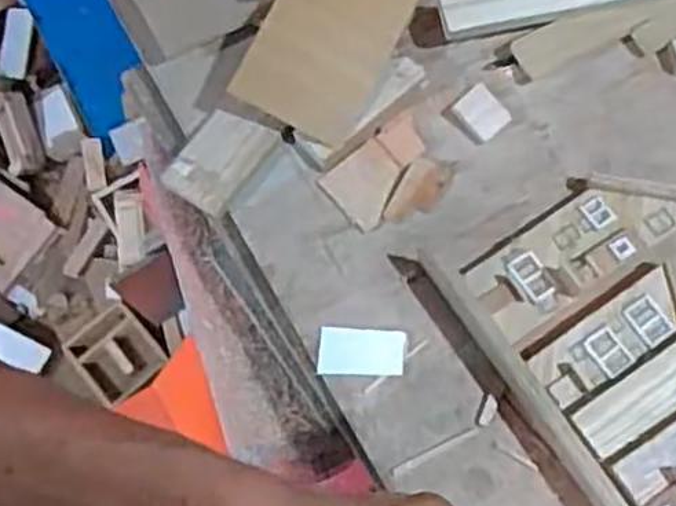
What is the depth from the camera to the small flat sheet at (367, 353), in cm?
67.1
